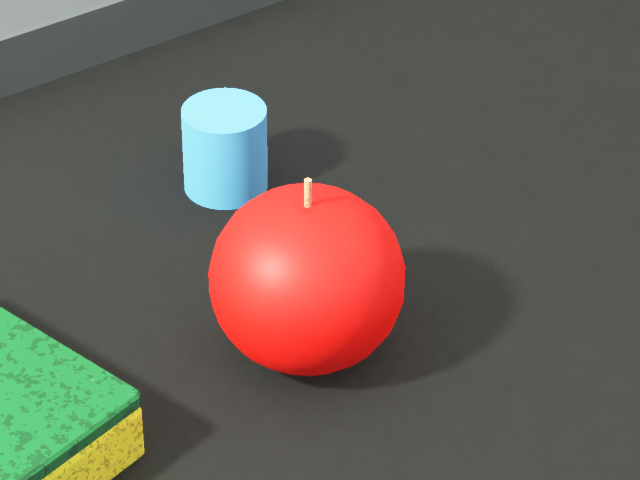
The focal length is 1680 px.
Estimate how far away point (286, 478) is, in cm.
53.0
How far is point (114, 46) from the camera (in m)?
0.73
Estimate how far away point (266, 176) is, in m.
0.65
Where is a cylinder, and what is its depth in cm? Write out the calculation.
Position in the image: (224, 147)
Opposite edges: (223, 88), (225, 209)
Span in the image = sqrt((225 - 223)**2 + (209 - 88)**2) = 121 px
True span ~ 4.7 cm
Depth = focal length * true span / span in the image = 1680 * 4.7 / 121 = 65.3 cm
